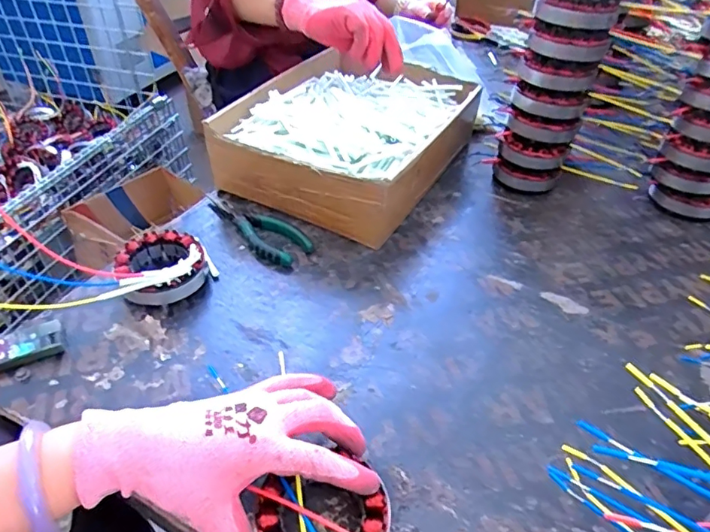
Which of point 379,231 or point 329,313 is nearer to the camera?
point 329,313

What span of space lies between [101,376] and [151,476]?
0.581ft

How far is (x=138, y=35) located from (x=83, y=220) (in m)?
0.546

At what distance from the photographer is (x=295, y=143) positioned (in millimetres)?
581

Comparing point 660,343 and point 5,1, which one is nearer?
point 660,343

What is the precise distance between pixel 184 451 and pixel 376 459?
0.151 metres

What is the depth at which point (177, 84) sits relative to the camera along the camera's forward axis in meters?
2.005

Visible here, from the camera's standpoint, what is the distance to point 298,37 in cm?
98.9

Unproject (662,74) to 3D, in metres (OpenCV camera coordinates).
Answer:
(0.363, -0.226, 0.607)

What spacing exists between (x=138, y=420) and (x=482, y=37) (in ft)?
3.453

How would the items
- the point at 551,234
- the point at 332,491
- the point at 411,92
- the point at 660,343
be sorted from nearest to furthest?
1. the point at 332,491
2. the point at 660,343
3. the point at 551,234
4. the point at 411,92

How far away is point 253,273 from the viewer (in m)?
0.537

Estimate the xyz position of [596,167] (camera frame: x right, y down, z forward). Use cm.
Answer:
(32.3, -13.1, 68.8)

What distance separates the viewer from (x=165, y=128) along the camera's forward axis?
1304 mm

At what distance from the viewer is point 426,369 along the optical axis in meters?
0.458

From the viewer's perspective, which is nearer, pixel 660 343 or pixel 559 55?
pixel 660 343

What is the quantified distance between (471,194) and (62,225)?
844mm

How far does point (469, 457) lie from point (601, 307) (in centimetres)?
23.5

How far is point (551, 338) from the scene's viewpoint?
0.491 metres

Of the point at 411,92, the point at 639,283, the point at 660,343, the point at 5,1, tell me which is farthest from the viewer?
the point at 5,1

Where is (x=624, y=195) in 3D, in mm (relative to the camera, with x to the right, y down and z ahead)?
(356, -93, 680)

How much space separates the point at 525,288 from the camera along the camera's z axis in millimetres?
541

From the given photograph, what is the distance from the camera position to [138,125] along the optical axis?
122.1cm
